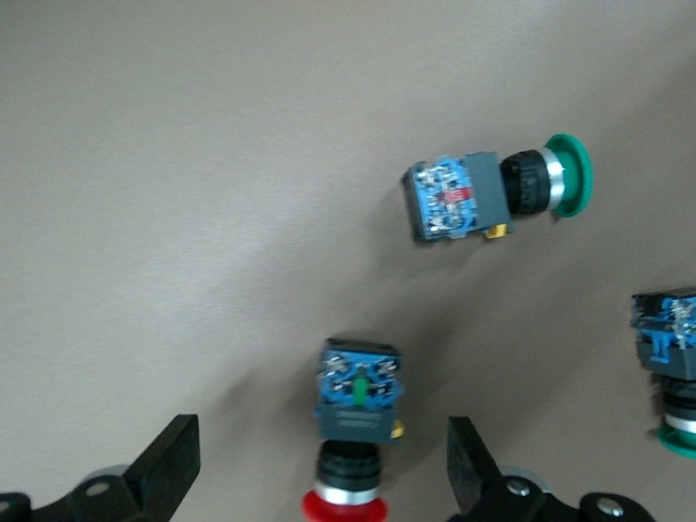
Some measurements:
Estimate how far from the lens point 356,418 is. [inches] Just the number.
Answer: 7.0
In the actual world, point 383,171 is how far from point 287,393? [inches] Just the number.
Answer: 4.6
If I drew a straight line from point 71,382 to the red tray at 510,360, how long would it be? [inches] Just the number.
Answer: Not in the image
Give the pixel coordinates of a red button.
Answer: 353,435
